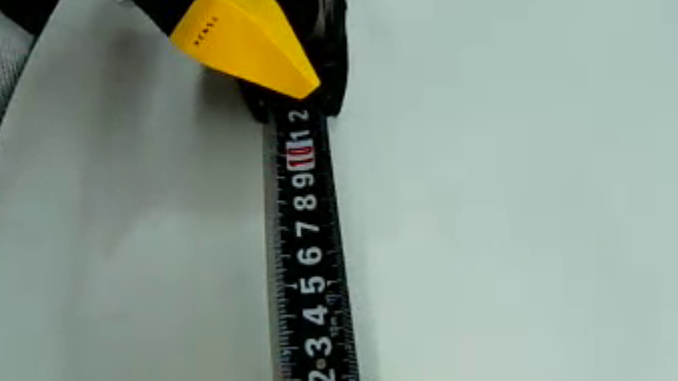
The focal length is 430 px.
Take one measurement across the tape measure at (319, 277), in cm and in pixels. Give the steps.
Real size ~ 2.2 cm
Edge pixels: (272, 282), (346, 275)
Apparent size = sqrt((346 - 272)**2 + (282 - 275)**2) = 74 px
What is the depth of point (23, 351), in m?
0.14
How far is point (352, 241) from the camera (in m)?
0.15
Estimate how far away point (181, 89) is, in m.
0.19
